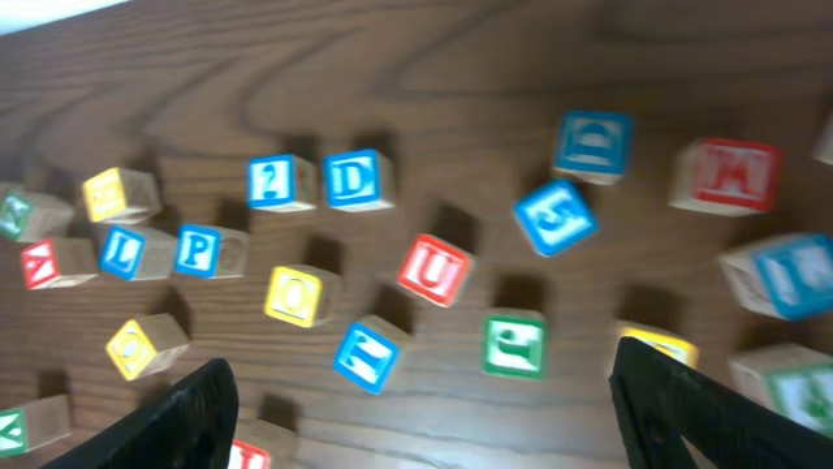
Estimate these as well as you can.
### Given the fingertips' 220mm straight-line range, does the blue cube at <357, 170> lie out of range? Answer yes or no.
No

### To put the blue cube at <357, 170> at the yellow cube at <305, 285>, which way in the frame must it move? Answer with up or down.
Down

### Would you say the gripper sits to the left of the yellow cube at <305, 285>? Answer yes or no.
No

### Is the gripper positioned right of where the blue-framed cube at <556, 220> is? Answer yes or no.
No

